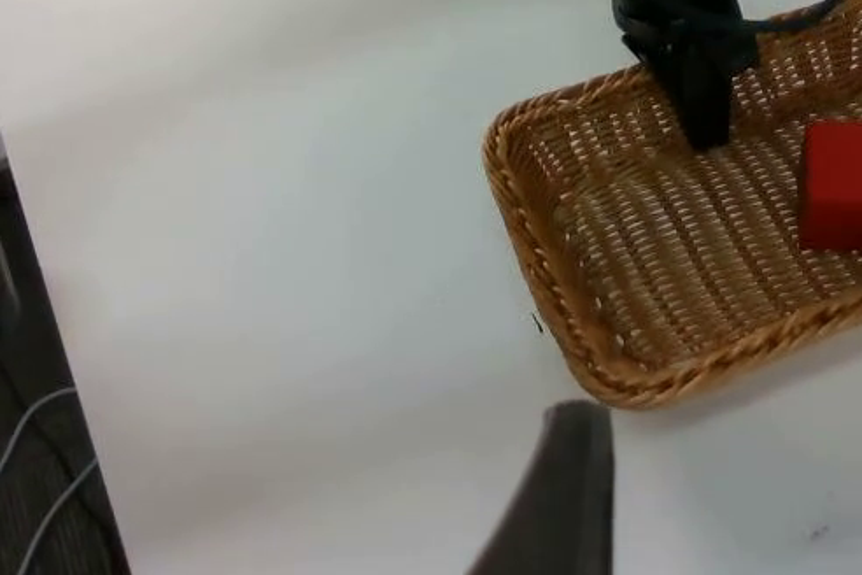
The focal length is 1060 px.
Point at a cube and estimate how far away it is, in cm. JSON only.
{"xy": [857, 184], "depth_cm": 59.2}
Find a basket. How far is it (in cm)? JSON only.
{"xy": [577, 258], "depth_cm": 62.6}
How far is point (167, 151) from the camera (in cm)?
66.8
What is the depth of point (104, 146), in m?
0.665
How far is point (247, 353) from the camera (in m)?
0.585
